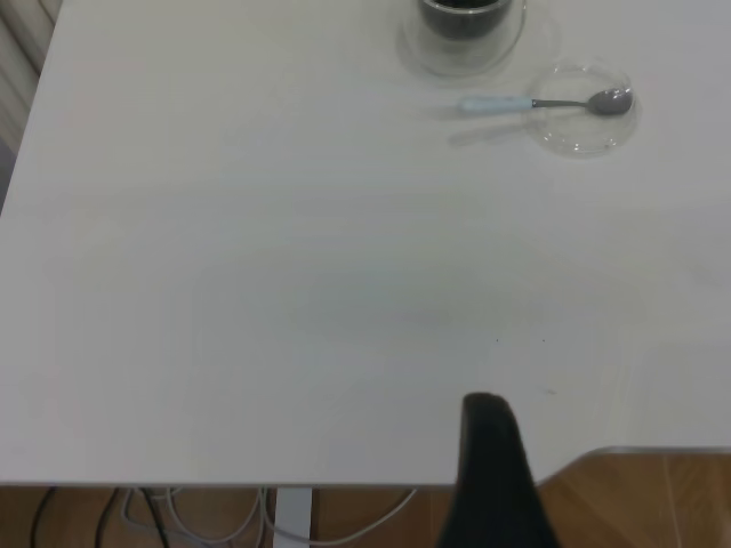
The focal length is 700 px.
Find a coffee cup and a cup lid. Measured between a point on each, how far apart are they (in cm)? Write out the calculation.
Coffee cup: pixel (464, 24), depth ≈ 53.6 cm
Cup lid: pixel (583, 114), depth ≈ 55.9 cm
Gap across the image ≈ 11.6 cm
Depth gap = 55.9 - 53.6 = 2.3 cm
Distance = √(gap across the image² + depth gap²) = √(11.6² + 2.3²) = 11.8 cm
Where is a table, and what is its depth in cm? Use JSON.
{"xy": [227, 285], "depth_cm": 51.0}
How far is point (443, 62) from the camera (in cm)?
59.0
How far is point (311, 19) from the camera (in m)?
0.619
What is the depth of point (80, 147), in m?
0.570
